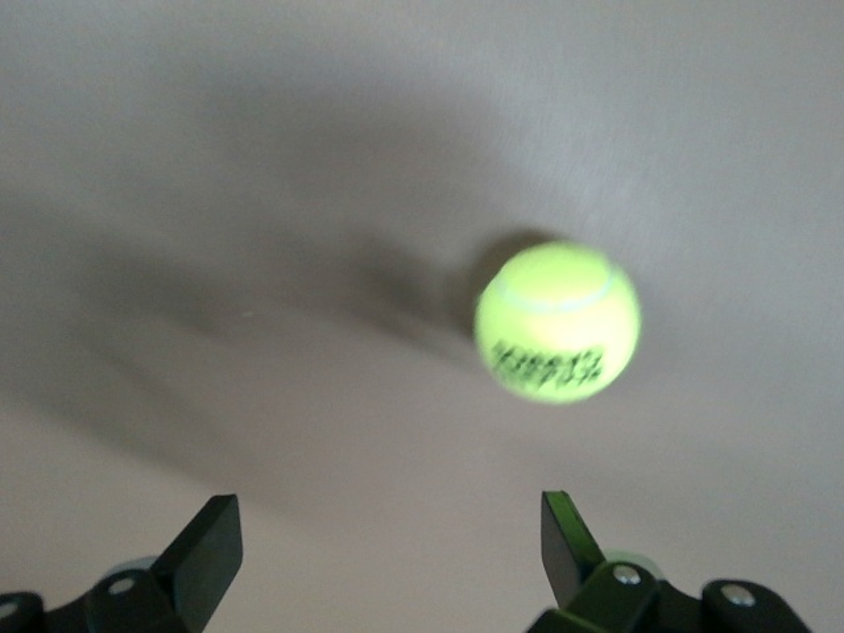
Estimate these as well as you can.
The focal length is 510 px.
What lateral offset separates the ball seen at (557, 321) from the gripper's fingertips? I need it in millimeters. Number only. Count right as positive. +60
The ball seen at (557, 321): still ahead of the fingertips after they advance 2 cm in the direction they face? yes
